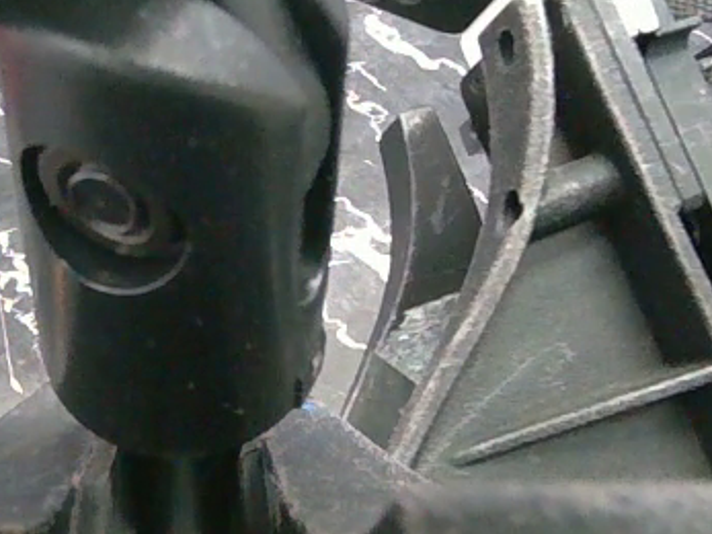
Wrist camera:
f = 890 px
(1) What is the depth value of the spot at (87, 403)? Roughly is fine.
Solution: 8 centimeters
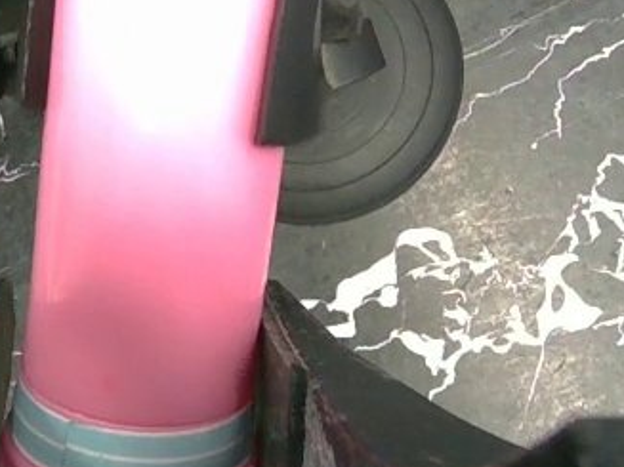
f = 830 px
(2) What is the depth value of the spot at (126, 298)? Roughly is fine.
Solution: 10 centimeters
